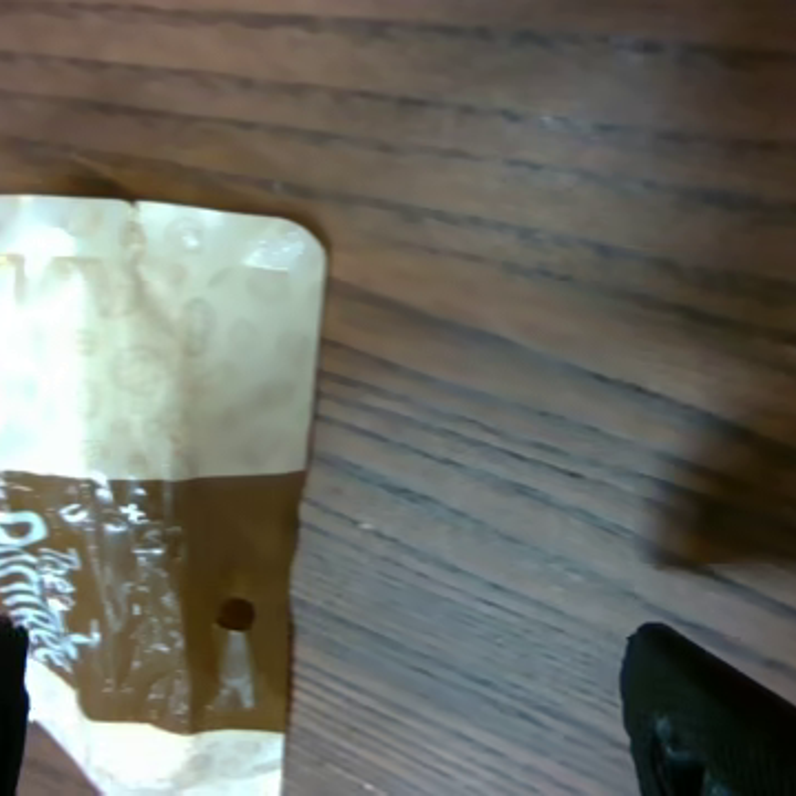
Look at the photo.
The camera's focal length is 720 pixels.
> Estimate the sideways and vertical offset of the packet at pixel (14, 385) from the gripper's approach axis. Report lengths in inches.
left 2.2 in, up 0.9 in
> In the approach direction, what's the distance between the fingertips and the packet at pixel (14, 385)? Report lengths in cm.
3.8 cm
